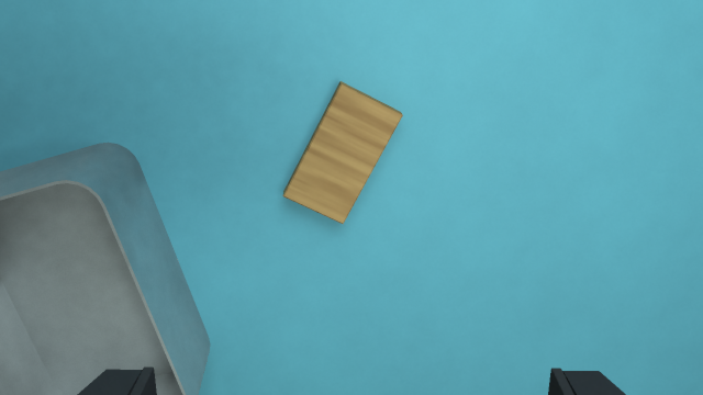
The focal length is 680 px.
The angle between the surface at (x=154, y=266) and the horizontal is 90 deg.
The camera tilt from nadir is 19 deg.
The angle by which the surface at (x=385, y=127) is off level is 0 deg.
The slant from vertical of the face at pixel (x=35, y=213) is 90 deg.
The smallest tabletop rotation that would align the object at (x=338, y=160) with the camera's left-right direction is 62 deg.
